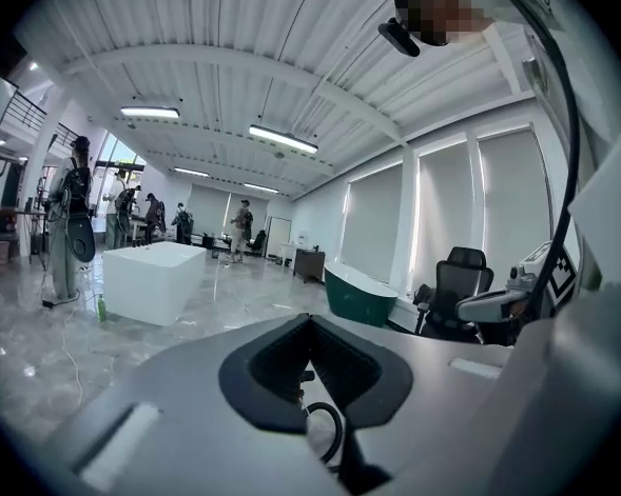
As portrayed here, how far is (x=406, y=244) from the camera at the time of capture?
6.700 feet

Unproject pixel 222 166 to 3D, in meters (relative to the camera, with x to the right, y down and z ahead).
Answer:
(-2.662, -2.445, 4.080)

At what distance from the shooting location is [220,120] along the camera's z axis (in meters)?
2.19

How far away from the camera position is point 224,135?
2.60m

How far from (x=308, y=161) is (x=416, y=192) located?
2448 mm

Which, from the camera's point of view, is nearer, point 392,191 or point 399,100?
point 399,100

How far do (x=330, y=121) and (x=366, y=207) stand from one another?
1770mm

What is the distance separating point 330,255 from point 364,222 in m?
1.21

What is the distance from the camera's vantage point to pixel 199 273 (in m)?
2.12

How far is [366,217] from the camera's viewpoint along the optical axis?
3070mm

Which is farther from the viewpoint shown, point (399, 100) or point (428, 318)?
point (399, 100)

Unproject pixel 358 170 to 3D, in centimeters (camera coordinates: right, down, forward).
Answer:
(109.0, -173.1, 321.2)

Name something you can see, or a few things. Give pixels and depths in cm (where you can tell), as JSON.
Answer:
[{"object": "dark green tub", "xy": [368, 294], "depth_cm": 175.3}, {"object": "white rectangular tub", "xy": [156, 279]}]

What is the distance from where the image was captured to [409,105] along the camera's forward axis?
1.44m

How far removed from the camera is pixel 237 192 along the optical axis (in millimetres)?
4487

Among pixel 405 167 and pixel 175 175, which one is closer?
pixel 405 167

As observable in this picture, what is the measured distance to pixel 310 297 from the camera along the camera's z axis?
2845 millimetres

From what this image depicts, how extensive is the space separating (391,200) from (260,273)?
3346 mm
